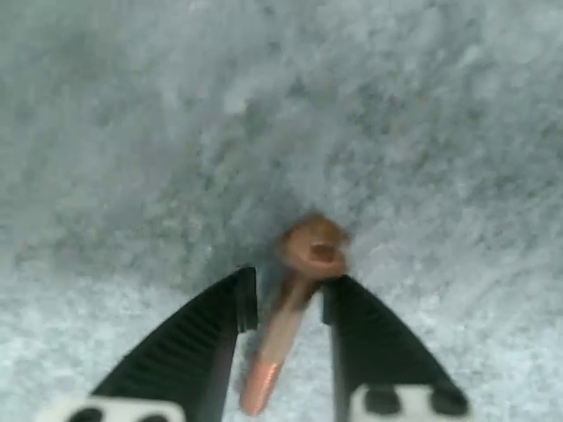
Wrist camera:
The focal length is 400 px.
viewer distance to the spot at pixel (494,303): 13.7 cm
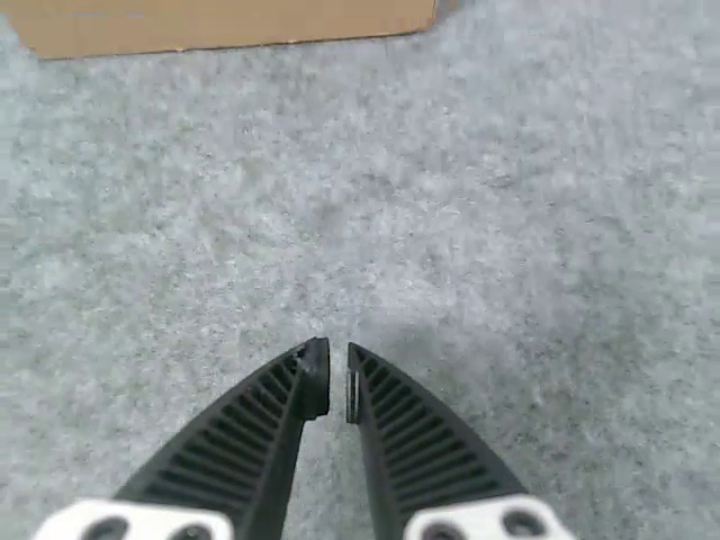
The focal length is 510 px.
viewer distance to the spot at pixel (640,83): 23.8 cm
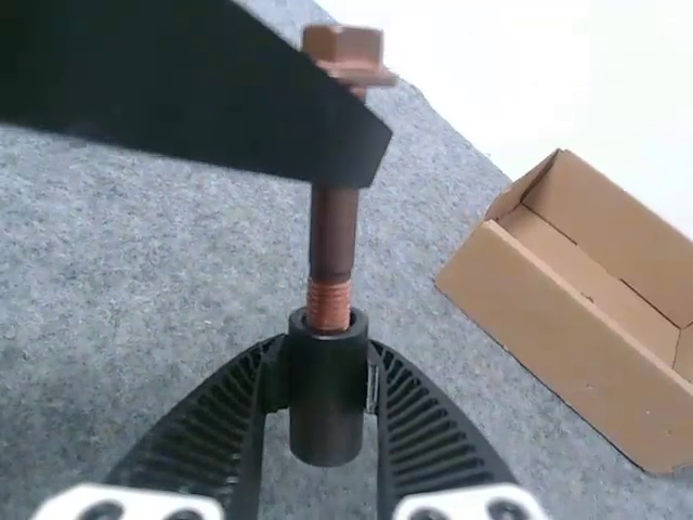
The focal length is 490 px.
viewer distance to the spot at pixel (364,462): 24.7 cm
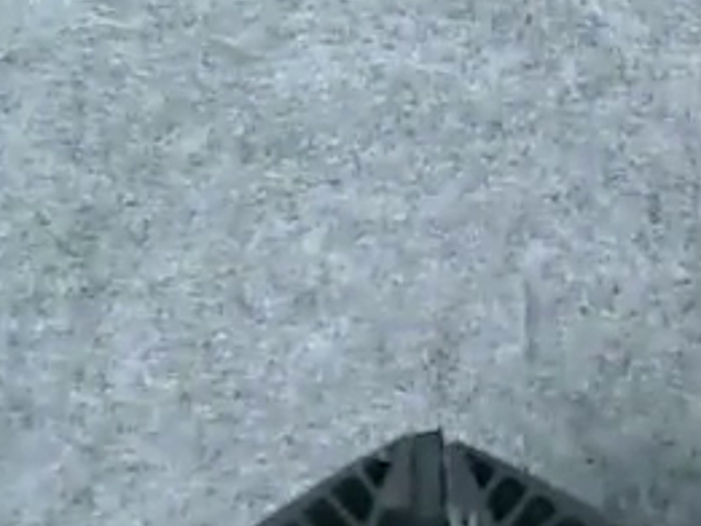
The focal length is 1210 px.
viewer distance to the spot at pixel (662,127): 22.0 cm
